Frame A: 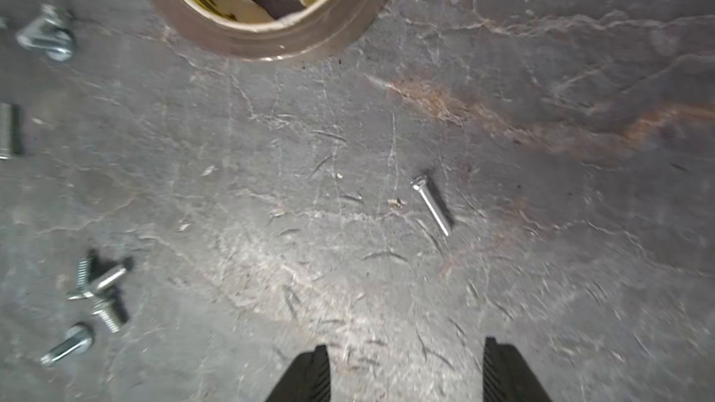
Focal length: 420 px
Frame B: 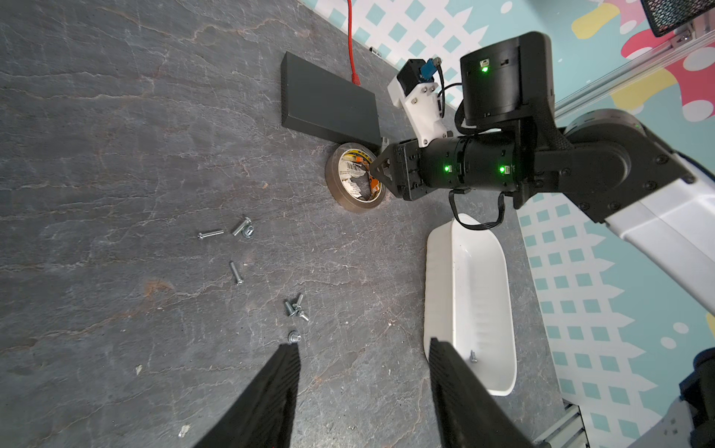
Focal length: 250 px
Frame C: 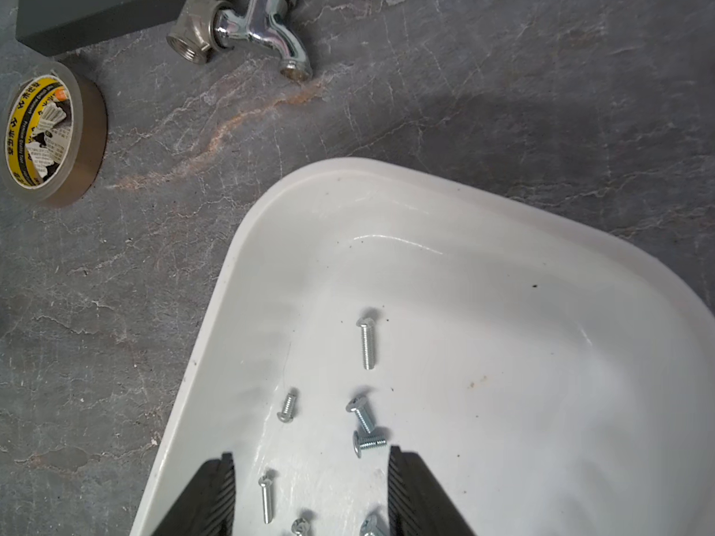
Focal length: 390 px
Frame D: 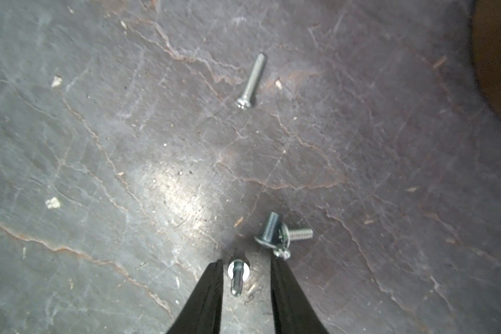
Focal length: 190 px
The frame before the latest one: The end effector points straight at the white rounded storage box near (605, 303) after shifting 0.101 metres right and 0.017 metres up.
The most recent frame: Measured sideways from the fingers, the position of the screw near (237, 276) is 0.006 metres left.
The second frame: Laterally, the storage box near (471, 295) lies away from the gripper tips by 0.214 metres right.
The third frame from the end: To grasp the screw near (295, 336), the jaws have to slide left.
